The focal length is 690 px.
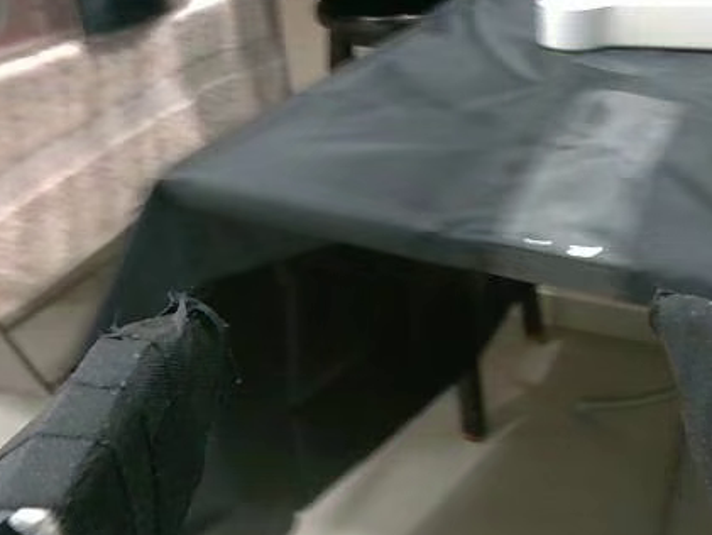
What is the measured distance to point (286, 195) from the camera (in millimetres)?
381

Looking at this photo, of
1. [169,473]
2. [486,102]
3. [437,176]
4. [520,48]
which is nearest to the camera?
[169,473]

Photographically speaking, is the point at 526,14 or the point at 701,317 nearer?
the point at 701,317

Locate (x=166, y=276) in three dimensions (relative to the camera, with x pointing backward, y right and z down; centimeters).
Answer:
(-44.1, -11.8, 0.6)

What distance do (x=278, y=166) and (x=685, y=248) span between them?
0.226m

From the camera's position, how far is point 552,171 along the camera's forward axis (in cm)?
36.1

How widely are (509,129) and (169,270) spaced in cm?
22.8

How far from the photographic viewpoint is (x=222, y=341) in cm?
10.5

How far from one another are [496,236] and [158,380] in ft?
0.835

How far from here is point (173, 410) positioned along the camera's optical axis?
0.277ft

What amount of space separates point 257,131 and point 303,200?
10.9 cm

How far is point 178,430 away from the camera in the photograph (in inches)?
3.37

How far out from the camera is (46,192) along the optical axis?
748 millimetres

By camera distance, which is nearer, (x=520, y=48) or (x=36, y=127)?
(x=520, y=48)

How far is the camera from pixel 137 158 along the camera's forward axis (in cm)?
83.9

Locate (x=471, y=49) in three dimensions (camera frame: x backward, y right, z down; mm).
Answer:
(-572, 97, -182)

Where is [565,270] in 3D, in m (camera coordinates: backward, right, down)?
(-0.305, 0.094, 0.001)

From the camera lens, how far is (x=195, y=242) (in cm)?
43.3

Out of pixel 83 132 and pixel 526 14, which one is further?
pixel 83 132

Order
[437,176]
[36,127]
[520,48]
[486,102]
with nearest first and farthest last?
[437,176] → [486,102] → [520,48] → [36,127]

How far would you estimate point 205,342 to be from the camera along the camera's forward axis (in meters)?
0.097

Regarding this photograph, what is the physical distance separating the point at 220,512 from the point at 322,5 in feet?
2.036

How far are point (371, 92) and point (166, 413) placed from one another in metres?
0.450
